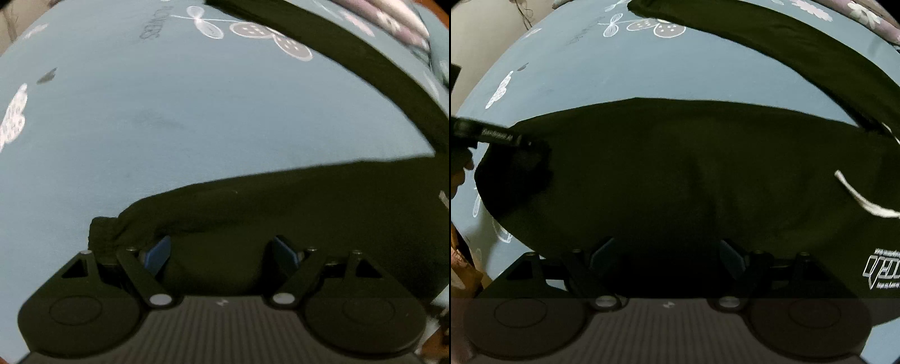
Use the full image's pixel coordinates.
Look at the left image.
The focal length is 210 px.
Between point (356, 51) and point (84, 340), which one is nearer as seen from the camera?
point (84, 340)

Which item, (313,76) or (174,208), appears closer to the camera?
(174,208)

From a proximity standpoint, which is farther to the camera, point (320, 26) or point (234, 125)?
point (320, 26)

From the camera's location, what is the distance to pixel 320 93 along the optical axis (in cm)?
24.0

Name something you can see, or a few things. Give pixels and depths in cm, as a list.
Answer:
- blue-grey bedsheet [196,111]: 20.3 cm

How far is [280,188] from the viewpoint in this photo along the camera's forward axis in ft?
0.57

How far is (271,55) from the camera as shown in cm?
25.4

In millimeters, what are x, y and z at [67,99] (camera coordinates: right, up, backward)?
(-196, 116, -192)

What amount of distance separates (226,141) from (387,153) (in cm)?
23.4

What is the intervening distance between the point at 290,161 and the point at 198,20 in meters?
0.29

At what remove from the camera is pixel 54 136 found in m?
0.17

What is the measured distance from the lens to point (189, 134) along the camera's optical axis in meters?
0.19

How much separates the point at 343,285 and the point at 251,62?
0.898 feet

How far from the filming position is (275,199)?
172 mm

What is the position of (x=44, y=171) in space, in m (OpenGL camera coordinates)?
(-0.188, 0.021, -0.161)

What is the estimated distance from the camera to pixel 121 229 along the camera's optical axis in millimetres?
152

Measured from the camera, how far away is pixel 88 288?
6.2 cm

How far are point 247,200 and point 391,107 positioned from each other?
35.3 centimetres
